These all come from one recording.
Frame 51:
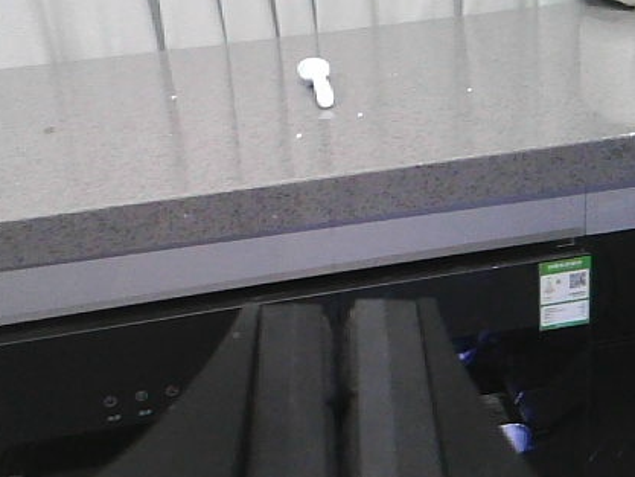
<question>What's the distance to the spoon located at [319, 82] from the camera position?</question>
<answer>78.9 centimetres.</answer>
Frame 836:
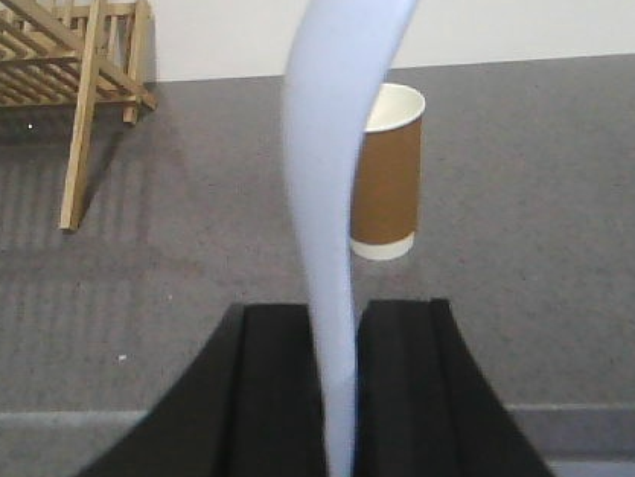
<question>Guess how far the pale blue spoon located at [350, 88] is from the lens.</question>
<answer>The camera is 9.7 centimetres from the pale blue spoon located at [350, 88].</answer>
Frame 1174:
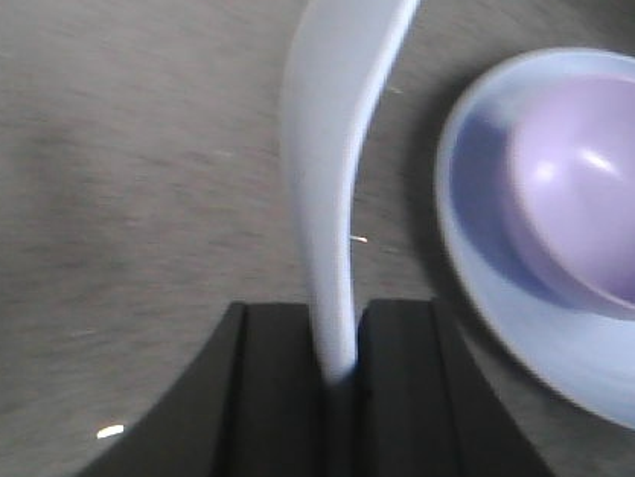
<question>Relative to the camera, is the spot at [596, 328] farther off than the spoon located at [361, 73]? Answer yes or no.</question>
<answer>Yes</answer>
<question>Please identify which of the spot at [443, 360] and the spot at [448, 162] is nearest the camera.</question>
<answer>That's the spot at [443, 360].</answer>
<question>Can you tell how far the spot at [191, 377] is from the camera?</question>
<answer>That's 9.4 centimetres.</answer>
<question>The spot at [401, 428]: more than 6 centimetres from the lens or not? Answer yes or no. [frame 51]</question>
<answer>Yes</answer>
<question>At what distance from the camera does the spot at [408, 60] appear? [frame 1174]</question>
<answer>Roughly 44.8 centimetres from the viewpoint.</answer>
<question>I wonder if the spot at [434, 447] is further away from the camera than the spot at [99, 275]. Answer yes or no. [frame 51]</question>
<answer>No</answer>
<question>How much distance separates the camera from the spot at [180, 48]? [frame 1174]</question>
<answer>Maybe 42.2 centimetres.</answer>
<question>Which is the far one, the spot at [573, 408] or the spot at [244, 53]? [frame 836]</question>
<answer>The spot at [244, 53] is further away.</answer>
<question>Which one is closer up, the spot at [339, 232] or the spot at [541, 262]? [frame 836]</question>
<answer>It's the spot at [339, 232].</answer>
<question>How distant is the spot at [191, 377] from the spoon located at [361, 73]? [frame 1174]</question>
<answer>That's roughly 4.5 centimetres.</answer>
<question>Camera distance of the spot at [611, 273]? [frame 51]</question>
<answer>I'd estimate 65.6 centimetres.</answer>
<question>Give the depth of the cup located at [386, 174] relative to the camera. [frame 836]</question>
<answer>About 58.7 centimetres.</answer>
